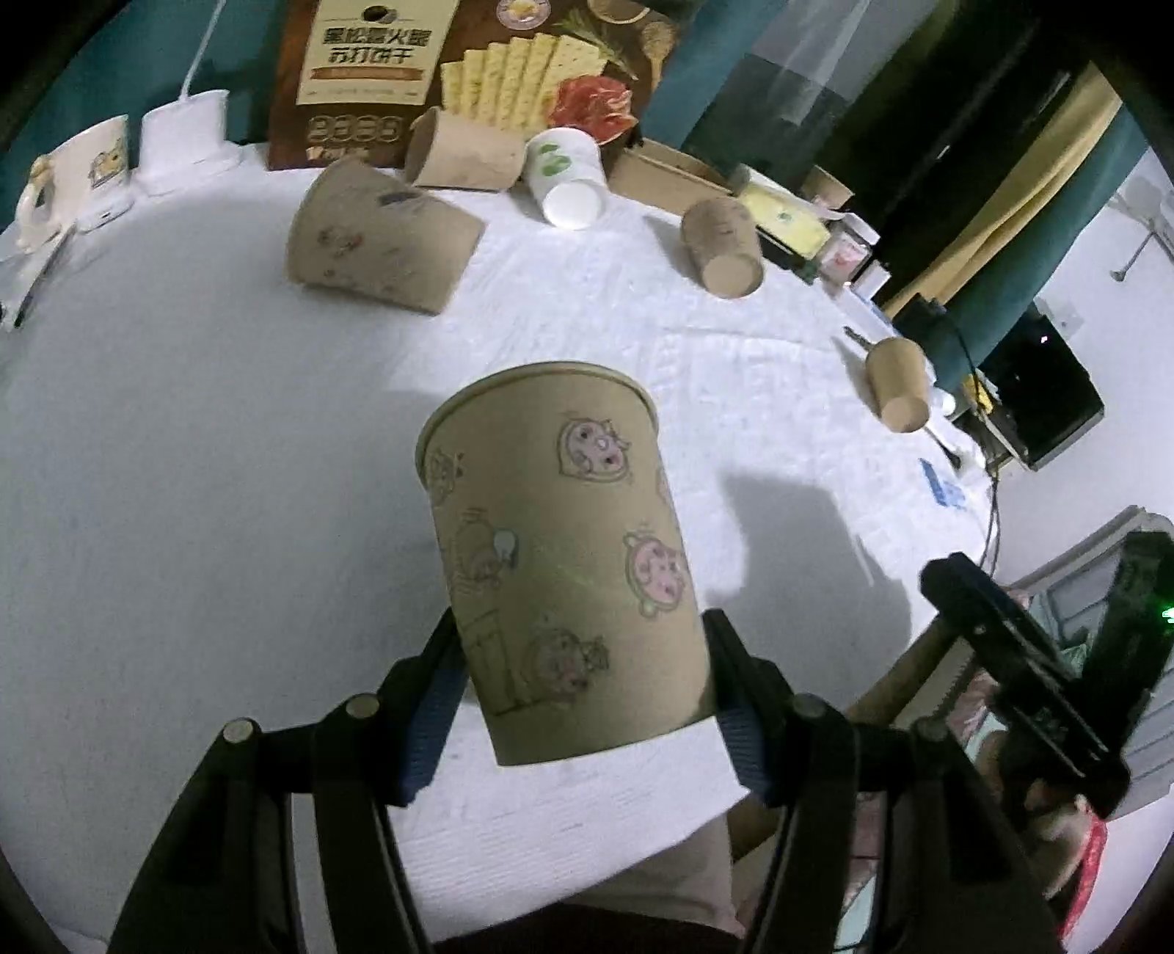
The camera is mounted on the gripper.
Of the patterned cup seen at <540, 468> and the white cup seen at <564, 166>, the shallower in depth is the patterned cup.
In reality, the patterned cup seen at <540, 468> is 0.055m wide.
